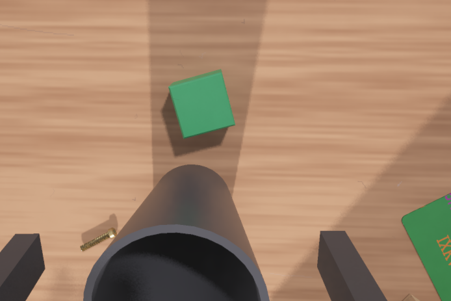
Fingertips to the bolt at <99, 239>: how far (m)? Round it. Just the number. 0.14
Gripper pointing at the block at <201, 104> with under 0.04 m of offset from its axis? Yes.
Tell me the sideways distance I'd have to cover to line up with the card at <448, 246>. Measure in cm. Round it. right 16
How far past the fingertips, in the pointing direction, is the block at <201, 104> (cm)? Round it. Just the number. 9
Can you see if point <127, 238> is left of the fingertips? Yes.
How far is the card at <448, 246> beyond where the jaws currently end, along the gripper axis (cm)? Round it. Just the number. 11
